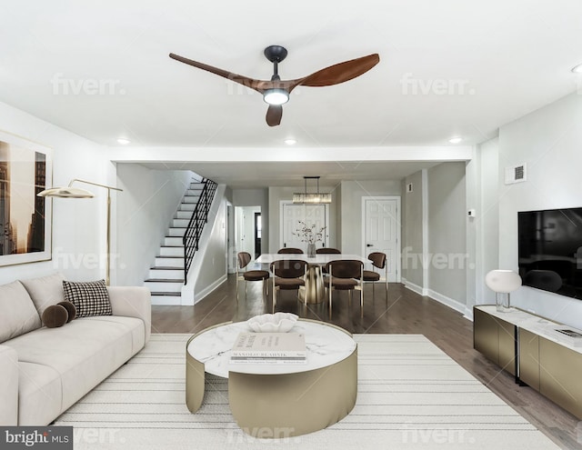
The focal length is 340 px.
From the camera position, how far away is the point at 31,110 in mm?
3230

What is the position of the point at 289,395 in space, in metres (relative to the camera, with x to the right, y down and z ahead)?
(-0.01, 0.99, 1.94)

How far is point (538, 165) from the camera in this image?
124 inches

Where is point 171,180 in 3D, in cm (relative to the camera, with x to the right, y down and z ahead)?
(-251, -93, 704)

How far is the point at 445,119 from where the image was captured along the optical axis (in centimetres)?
349

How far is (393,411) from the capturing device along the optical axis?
229cm

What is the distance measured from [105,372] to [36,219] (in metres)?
1.81

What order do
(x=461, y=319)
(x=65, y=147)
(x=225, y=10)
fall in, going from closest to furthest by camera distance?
1. (x=225, y=10)
2. (x=65, y=147)
3. (x=461, y=319)

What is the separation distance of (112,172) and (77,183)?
680 millimetres

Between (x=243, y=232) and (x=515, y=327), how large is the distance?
9.67 m

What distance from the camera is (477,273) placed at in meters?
4.43

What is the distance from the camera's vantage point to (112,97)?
2.93 meters

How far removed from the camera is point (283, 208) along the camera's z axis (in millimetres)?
8703

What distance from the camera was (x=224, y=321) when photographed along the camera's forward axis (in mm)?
4551

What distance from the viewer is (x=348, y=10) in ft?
5.74

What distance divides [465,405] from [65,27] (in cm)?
349

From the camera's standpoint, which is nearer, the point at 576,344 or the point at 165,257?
the point at 576,344

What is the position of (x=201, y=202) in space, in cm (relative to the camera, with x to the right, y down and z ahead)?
(-201, -51, 752)

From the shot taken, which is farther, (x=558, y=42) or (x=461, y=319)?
(x=461, y=319)

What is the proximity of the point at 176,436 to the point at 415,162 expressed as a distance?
4.50m

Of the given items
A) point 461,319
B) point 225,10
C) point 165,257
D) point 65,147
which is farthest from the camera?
point 165,257

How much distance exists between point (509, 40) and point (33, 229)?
14.0ft

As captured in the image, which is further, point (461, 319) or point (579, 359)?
point (461, 319)
